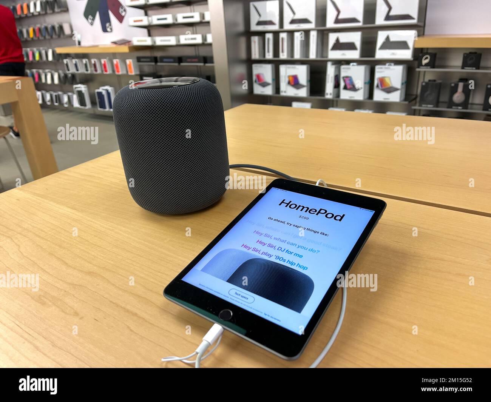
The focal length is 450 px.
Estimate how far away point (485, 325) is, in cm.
36.4
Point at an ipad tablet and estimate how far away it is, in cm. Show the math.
Location: (279, 263)
Edges: (206, 318), (375, 198)
Size in the image = sqrt((375 - 206)^2 + (318 - 198)^2) = 207 px
Physical size: about 18.8 cm
Distance = focal length * physical size / size in the image = 450 * 18.8 / 207 = 40.9 cm
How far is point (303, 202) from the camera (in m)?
0.475
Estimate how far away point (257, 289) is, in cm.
38.4
